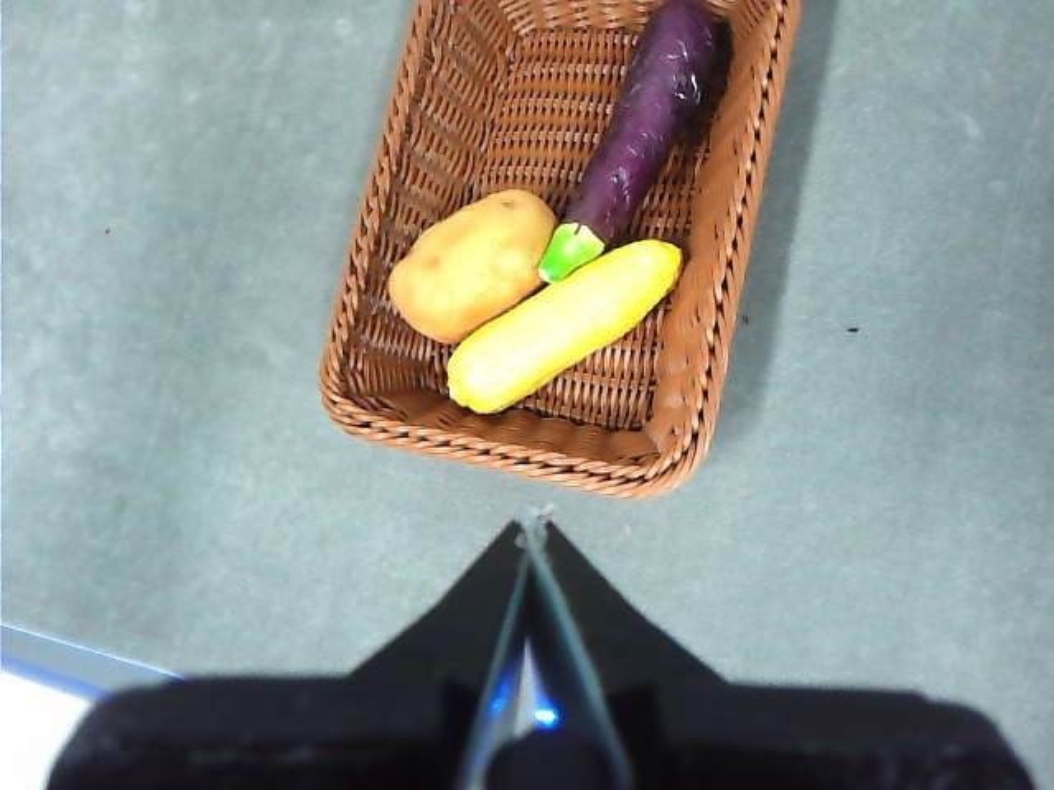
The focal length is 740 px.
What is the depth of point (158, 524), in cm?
43.5
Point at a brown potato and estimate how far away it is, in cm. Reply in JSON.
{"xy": [473, 262], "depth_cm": 35.1}
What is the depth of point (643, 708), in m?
0.060
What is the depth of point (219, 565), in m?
0.423
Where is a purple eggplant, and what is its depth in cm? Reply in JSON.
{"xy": [646, 120], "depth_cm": 36.2}
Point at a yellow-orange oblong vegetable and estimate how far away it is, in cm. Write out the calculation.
Pixel: (564, 323)
Edge pixels: (450, 394), (680, 253)
Size in the image = sqrt((680 - 450)^2 + (394 - 253)^2) = 270 px
Physical size ≈ 13.3 cm
Depth = focal length * physical size / size in the image = 740 * 13.3 / 270 = 36.5 cm
